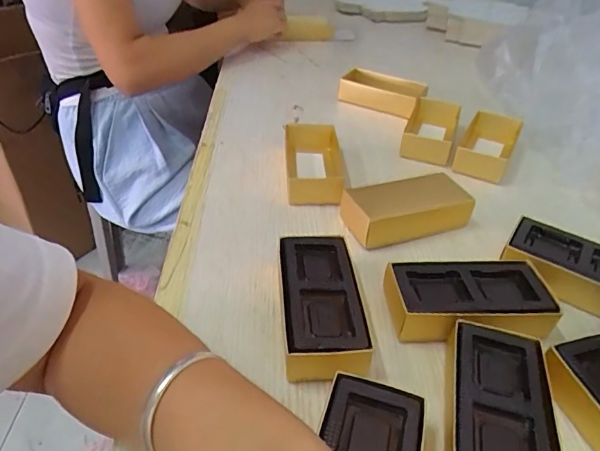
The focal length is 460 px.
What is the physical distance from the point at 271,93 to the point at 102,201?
41.4cm

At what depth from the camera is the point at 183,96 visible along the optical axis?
36.62 inches

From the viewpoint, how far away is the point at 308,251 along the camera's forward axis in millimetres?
365

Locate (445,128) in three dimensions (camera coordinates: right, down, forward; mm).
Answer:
(189, -126, 595)

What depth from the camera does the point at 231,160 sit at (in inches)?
20.14

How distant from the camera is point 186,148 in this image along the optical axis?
907 mm

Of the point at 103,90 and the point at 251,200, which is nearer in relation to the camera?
the point at 251,200

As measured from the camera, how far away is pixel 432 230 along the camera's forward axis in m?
0.435

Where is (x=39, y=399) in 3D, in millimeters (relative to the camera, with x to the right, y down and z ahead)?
(-578, 386, 1020)

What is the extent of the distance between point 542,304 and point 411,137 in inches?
10.38

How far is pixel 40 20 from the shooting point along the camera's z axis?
78.5cm

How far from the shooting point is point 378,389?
26.9cm

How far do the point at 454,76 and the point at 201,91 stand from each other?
0.510 m

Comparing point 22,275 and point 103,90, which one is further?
point 103,90

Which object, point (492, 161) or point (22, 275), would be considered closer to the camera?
point (22, 275)

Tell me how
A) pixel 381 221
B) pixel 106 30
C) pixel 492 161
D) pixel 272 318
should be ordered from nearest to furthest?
1. pixel 272 318
2. pixel 381 221
3. pixel 492 161
4. pixel 106 30

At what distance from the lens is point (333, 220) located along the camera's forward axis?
1.502 ft

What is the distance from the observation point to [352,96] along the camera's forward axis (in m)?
0.650

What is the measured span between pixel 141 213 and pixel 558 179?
68.9cm

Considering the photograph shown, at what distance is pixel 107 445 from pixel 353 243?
2.734 feet

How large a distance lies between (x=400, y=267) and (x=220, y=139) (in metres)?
0.285

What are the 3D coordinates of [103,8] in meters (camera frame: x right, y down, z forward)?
(-0.289, -0.318, 0.675)

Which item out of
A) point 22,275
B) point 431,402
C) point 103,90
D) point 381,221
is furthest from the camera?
point 103,90
